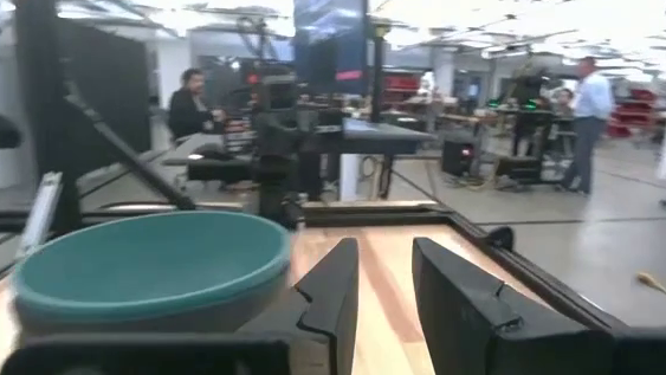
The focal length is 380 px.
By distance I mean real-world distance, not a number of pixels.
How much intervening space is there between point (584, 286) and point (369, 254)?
7.587ft

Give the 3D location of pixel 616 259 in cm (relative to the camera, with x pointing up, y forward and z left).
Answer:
(-52.8, 270.6, -207.7)

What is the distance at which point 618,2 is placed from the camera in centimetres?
441.5

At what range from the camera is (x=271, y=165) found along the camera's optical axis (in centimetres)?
72.3

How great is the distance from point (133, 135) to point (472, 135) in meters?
4.246

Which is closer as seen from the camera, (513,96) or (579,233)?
(579,233)

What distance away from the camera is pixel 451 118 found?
5.309 metres

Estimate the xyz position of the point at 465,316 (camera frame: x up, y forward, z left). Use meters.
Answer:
(-0.024, 0.071, -0.025)

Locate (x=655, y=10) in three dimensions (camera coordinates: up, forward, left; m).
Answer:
(2.086, 4.311, -3.797)

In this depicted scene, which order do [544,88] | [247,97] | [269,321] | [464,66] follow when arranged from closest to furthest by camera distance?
[269,321] → [247,97] → [544,88] → [464,66]

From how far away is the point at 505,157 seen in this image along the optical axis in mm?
4502

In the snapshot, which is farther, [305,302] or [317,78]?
[317,78]

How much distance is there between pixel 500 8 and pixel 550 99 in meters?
1.351

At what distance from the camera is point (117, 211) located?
0.759 m

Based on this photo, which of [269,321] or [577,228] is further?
[577,228]

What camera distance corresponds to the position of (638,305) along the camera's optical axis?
2118 mm

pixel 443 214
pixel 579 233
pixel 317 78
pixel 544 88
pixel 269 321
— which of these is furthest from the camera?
pixel 544 88

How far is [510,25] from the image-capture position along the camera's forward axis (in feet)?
15.832

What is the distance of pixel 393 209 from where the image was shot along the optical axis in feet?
2.749

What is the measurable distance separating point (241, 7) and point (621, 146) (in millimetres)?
5658

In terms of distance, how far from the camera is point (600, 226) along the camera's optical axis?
340.6cm

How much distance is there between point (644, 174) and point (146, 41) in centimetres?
681.3

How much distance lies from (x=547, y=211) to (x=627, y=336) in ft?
14.130
